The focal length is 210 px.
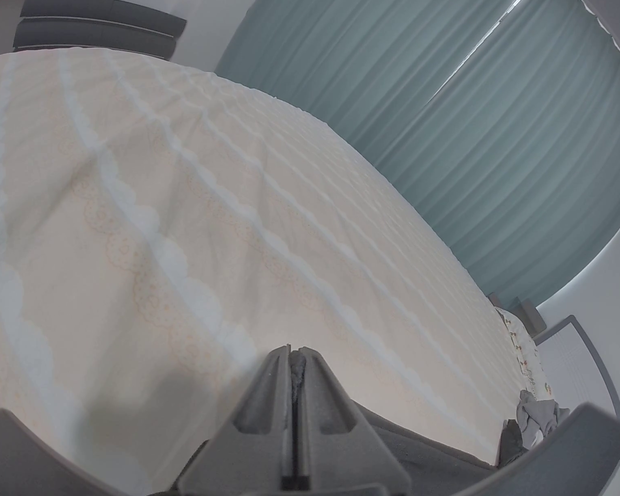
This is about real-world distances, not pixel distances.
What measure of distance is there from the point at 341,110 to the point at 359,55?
0.40 metres

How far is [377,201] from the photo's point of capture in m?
0.49

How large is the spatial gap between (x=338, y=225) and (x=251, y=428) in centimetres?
22.8

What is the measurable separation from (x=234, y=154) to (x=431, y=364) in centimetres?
31.5

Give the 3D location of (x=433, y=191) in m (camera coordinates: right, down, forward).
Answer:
(0.793, -0.356, 1.226)

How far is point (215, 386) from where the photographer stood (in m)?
0.07

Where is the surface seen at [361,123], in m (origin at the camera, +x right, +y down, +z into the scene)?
(0.347, -0.809, 1.245)

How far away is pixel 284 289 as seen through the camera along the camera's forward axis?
0.450 feet

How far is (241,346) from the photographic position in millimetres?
95

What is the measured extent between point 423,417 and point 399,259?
0.23 m

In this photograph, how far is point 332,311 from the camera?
0.15 metres

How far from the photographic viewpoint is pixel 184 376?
0.07 metres

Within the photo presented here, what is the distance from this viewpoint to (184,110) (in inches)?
7.99

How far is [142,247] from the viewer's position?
8.8 cm

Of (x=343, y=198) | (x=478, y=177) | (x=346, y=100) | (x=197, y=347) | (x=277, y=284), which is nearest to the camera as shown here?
(x=197, y=347)

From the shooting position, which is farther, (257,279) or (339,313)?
(339,313)

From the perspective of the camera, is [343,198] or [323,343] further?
[343,198]

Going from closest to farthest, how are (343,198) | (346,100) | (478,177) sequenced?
(343,198) < (478,177) < (346,100)

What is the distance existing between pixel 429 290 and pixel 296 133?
1.385ft

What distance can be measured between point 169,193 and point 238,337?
10.2cm

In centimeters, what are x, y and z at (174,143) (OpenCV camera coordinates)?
(-12.1, -9.4, 15.5)

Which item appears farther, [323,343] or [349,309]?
[349,309]

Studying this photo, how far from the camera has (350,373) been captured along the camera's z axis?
12.6 centimetres
